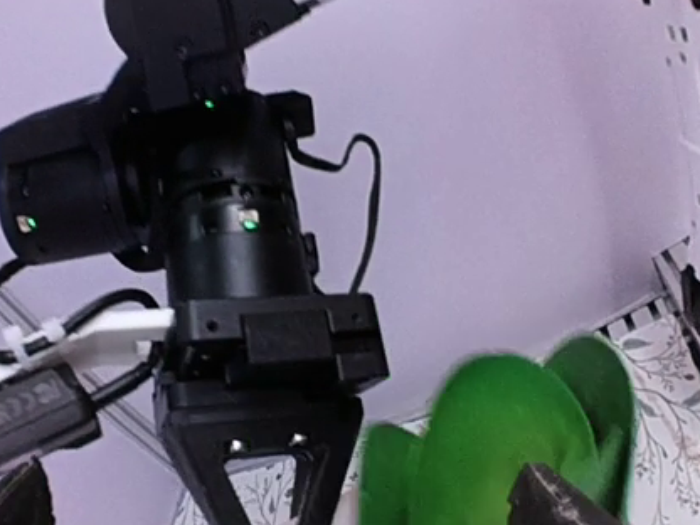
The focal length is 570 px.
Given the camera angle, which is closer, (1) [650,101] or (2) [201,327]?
(2) [201,327]

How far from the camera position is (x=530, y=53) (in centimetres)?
47.7

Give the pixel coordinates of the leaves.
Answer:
(495,480)

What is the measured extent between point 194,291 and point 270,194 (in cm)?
4.7

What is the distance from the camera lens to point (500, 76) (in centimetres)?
49.1

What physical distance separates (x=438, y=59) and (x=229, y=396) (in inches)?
15.67

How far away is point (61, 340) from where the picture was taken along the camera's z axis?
0.16m

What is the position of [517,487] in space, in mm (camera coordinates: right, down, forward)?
(32, 42, 100)

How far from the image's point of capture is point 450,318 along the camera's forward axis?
0.65 meters

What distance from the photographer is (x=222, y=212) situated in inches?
8.08

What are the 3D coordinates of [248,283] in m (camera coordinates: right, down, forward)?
(-0.035, 0.007, 0.197)

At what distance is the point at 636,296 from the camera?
2.016 feet

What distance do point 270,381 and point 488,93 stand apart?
0.41 metres

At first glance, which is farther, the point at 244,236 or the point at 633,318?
the point at 633,318

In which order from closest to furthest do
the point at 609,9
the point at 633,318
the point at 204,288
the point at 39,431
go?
the point at 39,431 → the point at 204,288 → the point at 609,9 → the point at 633,318

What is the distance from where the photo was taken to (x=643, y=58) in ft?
1.54

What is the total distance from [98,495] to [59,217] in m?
0.64

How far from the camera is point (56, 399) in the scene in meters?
0.16
